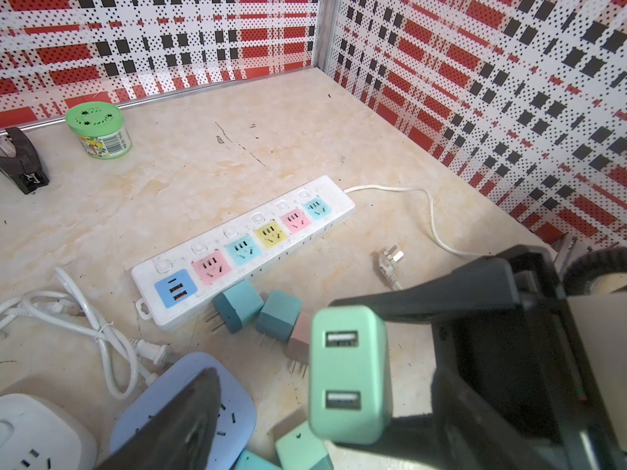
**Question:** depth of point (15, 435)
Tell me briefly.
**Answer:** Around 22 cm.

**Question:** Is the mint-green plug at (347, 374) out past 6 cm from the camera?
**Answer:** Yep

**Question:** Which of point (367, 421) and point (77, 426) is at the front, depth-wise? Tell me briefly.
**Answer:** Point (367, 421), I think.

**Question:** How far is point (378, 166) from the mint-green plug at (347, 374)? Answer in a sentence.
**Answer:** My estimate is 49 cm.

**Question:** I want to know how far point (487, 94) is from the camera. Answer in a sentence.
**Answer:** Point (487, 94) sits about 52 cm away.

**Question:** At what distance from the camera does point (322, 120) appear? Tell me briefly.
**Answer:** About 59 cm from the camera.

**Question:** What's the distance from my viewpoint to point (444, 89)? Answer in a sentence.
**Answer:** That's 57 cm.

